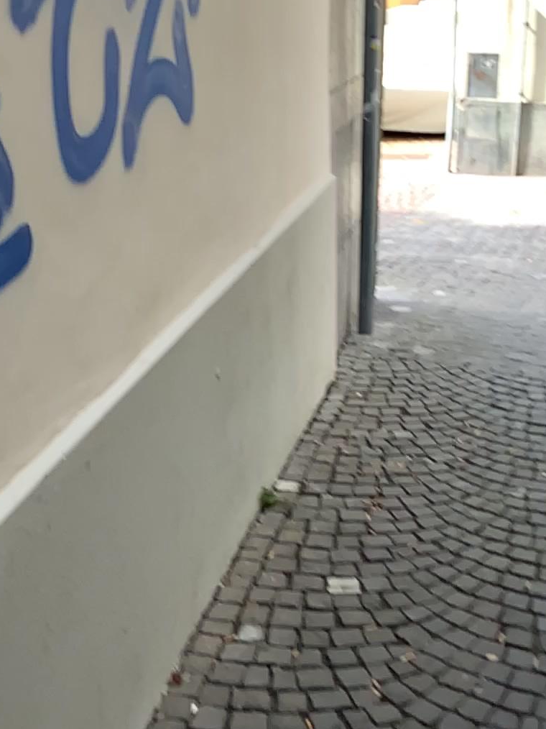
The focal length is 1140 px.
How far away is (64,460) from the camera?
6.83 feet

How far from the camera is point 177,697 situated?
2.56 meters

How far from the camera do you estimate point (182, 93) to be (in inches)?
110

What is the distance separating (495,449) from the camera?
13.1 feet

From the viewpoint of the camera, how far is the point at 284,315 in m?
4.11

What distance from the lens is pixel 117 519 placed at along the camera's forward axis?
2477 mm

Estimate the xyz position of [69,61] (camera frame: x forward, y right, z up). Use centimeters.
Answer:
(207, -37, 55)

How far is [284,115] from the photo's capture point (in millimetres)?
4206

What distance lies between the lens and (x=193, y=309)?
9.33 ft

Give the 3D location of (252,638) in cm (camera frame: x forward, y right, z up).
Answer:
(280, -5, -65)

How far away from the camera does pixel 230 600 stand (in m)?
2.97

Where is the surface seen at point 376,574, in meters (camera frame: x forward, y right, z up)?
(3.13, 0.28, -0.56)
